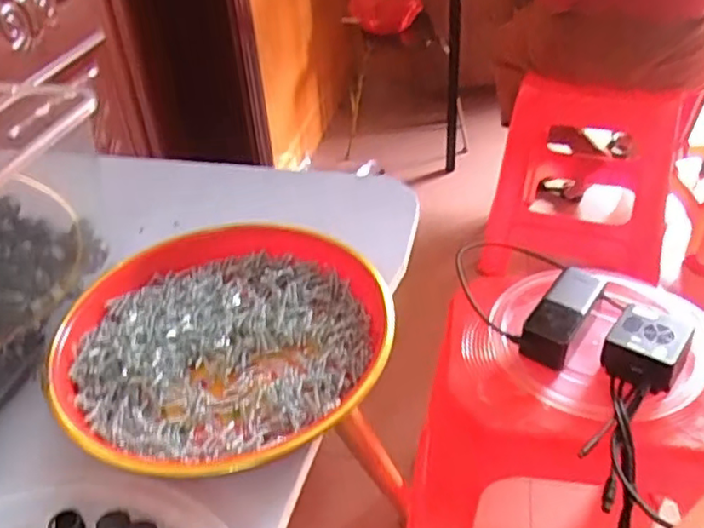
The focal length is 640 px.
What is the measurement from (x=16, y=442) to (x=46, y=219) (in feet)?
0.65

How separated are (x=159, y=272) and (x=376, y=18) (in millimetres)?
1715

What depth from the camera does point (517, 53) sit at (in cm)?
143.2

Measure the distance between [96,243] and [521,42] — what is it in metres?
1.17

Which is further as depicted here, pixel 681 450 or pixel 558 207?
pixel 558 207

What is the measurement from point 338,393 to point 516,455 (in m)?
0.35

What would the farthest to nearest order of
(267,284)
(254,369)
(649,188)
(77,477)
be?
(649,188) > (267,284) > (254,369) > (77,477)

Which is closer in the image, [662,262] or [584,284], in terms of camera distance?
[584,284]

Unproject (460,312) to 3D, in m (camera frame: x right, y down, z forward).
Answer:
(0.131, 0.058, 0.774)

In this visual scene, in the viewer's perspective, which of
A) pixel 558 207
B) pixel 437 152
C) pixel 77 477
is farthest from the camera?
pixel 437 152

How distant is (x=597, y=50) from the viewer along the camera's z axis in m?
1.52

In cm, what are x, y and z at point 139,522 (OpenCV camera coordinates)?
(-11.3, 13.7, 34.2)

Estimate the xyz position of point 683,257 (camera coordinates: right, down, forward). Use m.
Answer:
(0.777, -0.015, 1.502)

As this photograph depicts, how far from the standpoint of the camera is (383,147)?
6.756ft

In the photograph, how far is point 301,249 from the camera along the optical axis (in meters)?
0.51

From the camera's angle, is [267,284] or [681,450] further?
[681,450]

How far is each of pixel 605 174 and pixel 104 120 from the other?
1262 mm

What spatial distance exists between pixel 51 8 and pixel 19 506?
3.107ft

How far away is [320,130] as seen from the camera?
2.25 meters

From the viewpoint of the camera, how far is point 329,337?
43.8 centimetres

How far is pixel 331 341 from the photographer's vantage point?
435 mm

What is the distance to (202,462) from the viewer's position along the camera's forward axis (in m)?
0.36

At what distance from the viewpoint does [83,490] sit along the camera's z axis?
0.35 metres
